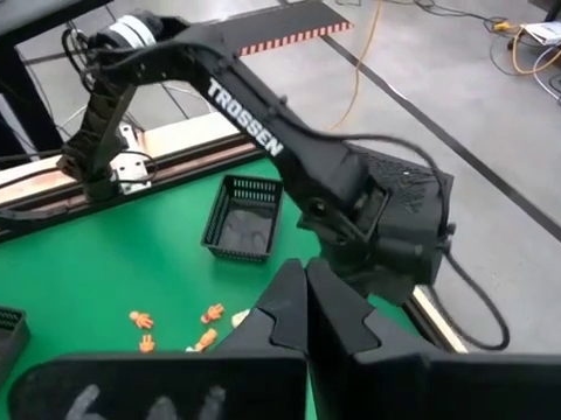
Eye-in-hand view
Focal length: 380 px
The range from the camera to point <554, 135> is 2.22 meters.
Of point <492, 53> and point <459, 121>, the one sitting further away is point <492, 53>.
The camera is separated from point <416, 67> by 2.69 meters.
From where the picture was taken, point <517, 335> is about 1.41 meters away.
